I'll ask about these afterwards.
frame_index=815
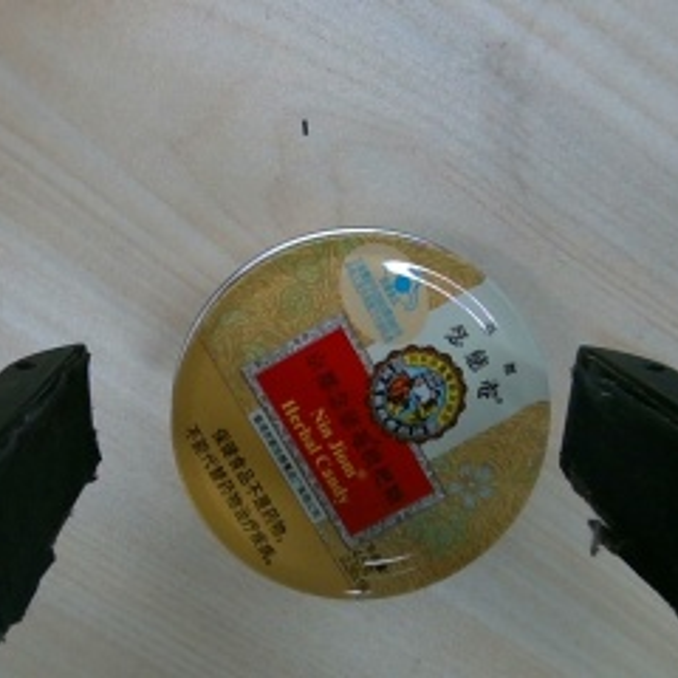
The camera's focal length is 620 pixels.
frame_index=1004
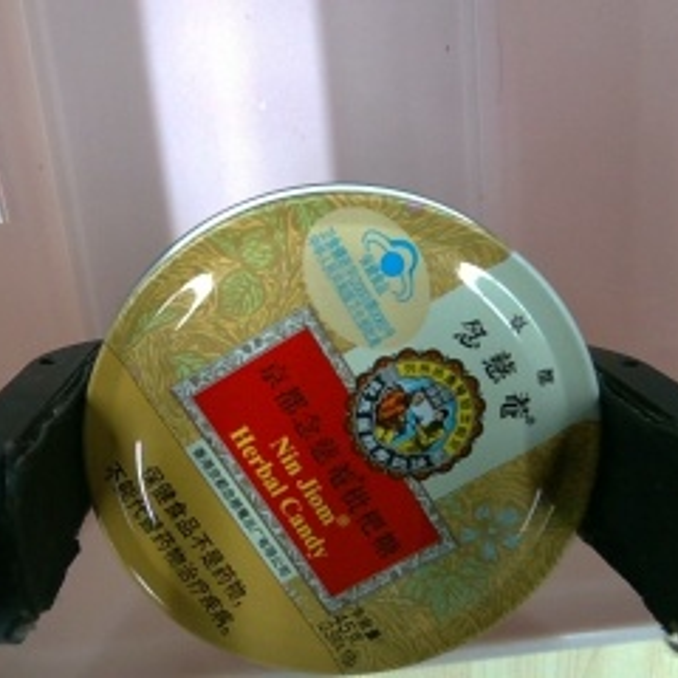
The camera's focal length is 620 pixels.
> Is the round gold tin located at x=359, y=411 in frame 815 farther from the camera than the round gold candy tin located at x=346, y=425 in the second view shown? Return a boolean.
True
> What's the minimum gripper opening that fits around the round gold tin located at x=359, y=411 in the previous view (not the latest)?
6.8 cm
